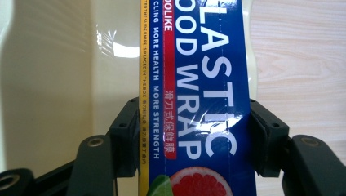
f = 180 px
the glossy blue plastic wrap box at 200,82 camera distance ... 9 cm.
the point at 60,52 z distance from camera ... 16 cm.
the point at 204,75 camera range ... 9 cm.
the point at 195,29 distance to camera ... 9 cm.
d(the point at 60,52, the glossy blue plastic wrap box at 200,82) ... 14 cm.
